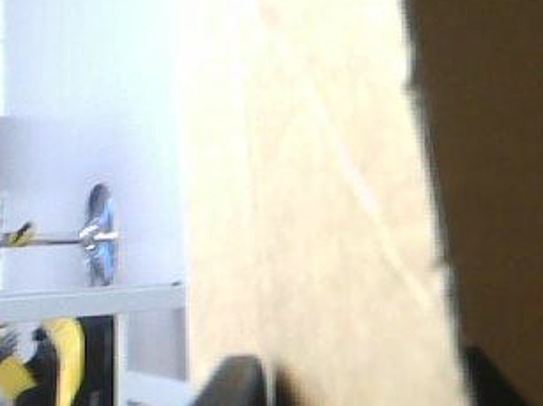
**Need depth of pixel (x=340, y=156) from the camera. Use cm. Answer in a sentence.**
Measured from the camera, pixel (x=340, y=156) is 9.5 centimetres away.

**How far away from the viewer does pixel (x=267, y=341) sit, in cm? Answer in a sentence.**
The range from the camera to pixel (x=267, y=341) is 11.4 centimetres.

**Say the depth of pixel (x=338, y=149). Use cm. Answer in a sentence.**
Seen from the camera, pixel (x=338, y=149) lies at a depth of 9.5 centimetres.

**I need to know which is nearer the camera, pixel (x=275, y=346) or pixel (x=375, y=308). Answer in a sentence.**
Between pixel (x=275, y=346) and pixel (x=375, y=308), the lens is nearest to pixel (x=375, y=308).

